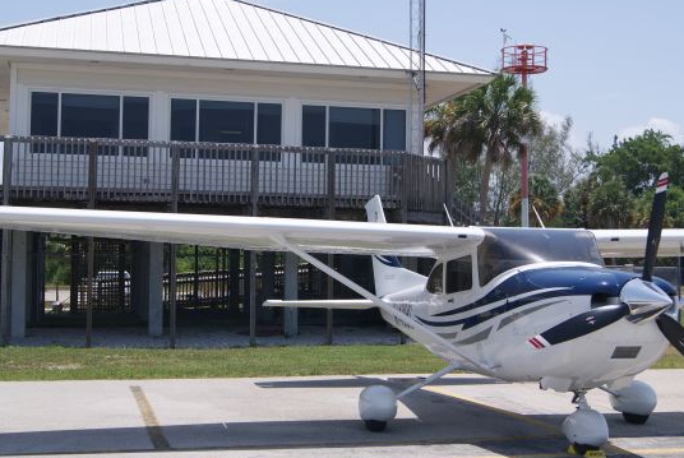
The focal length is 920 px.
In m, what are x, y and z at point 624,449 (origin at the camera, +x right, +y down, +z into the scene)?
(2.76, 2.16, 9.04)

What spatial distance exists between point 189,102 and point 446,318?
11698 millimetres

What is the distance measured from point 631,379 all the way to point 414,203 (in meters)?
11.5

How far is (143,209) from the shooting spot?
19476 millimetres

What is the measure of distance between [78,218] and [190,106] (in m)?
11.4

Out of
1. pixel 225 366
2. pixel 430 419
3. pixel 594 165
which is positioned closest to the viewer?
pixel 430 419

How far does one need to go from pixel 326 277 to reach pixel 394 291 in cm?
1024

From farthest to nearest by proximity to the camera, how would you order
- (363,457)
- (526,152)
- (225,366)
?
1. (526,152)
2. (225,366)
3. (363,457)

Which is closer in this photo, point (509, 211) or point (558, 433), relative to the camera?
point (558, 433)

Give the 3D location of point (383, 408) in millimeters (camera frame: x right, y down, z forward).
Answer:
(435, 1884, 9696)

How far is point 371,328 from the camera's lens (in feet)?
74.9

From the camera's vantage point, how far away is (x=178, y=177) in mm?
18273

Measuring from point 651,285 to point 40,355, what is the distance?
37.4 feet

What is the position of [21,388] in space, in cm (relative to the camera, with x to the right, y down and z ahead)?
(-438, 218, 1268)

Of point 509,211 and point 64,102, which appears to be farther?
point 509,211

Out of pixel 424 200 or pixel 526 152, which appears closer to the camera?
pixel 424 200

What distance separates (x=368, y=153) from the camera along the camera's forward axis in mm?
19465

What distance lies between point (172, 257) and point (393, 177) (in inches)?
201

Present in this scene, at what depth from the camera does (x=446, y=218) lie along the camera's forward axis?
20711 millimetres

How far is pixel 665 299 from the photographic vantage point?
788 cm

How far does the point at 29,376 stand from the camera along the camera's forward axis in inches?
542

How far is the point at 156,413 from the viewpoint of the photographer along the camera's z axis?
1072cm

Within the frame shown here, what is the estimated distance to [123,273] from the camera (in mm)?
25746
